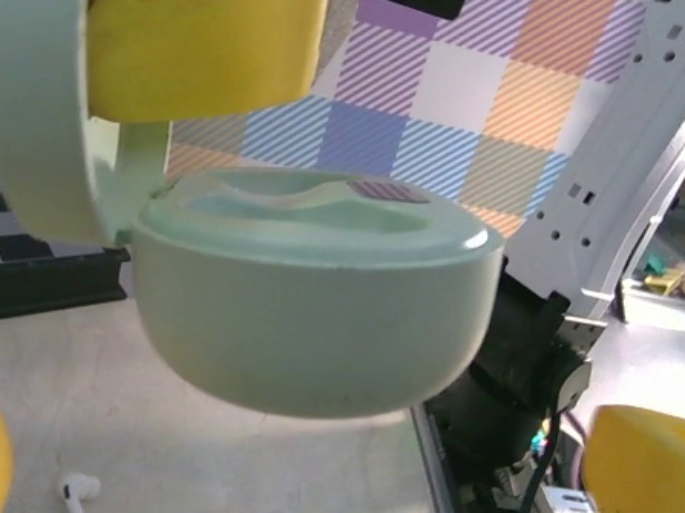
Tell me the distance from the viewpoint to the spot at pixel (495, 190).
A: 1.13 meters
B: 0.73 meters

B

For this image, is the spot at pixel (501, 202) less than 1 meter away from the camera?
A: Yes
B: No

A

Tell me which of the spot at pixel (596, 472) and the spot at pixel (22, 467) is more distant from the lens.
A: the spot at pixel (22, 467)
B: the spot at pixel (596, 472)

A

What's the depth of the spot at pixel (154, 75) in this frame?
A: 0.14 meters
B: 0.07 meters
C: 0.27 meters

B

